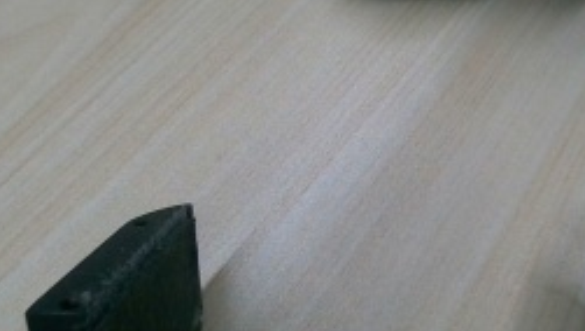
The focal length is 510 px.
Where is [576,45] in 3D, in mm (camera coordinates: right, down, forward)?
(77, -33, 131)

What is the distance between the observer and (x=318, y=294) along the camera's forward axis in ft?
0.332

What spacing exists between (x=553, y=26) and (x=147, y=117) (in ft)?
0.364

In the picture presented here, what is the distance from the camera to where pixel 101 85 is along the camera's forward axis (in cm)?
13.8

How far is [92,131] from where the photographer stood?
5.11 inches

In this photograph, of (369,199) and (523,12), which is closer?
(369,199)

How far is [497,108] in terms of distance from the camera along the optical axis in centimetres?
12.2

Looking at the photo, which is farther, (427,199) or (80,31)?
(80,31)

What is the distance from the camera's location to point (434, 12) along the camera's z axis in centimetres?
14.2

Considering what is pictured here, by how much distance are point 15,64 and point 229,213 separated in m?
0.076

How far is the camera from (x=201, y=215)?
0.114 metres

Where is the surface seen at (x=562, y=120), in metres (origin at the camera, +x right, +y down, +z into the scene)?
(0.067, -0.011, 0.118)

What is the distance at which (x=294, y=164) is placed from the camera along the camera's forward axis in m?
0.119

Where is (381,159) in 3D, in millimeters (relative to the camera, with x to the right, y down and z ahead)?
(21, -1, 117)

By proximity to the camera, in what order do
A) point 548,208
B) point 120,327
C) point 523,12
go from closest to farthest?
1. point 120,327
2. point 548,208
3. point 523,12

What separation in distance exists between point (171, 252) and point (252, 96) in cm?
6.1

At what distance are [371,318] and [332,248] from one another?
17 millimetres

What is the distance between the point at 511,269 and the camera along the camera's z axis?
100 millimetres

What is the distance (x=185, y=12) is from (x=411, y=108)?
7.1 centimetres

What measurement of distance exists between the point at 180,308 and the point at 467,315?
55 mm

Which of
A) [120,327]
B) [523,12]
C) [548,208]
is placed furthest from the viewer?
[523,12]

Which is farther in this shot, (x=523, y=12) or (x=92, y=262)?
(x=523, y=12)

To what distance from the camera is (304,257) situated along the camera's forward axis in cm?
10.6
